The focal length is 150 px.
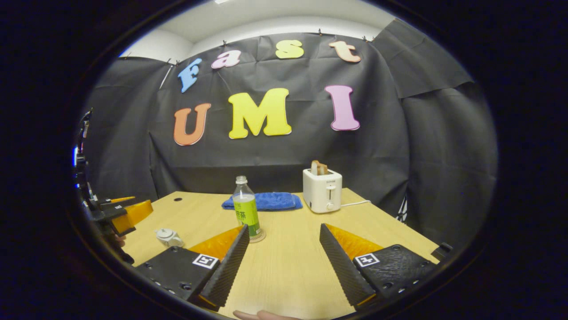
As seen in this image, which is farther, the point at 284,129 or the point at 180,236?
the point at 284,129

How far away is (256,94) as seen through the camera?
75.0cm

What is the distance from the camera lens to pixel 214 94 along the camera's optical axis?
0.781m

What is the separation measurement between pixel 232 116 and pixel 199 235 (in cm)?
72.8

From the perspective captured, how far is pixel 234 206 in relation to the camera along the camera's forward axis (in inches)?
13.38

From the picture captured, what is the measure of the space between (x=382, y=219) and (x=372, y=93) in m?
0.757

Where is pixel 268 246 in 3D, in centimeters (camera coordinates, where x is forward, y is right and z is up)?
(32.4, -4.7, -25.5)

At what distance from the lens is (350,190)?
0.695 m

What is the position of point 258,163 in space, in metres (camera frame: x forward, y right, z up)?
(0.759, -0.146, 0.000)

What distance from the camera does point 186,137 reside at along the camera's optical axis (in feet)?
2.585

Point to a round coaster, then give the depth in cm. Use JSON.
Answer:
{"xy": [258, 238], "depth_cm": 35.7}

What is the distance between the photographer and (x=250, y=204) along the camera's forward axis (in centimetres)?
34.0

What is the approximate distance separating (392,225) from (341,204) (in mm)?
262

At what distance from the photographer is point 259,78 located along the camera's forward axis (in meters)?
0.746

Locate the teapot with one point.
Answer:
[168, 237]

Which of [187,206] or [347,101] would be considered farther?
[347,101]

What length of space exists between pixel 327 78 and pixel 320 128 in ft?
1.254

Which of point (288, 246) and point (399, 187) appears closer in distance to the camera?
point (288, 246)

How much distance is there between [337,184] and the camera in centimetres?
48.3
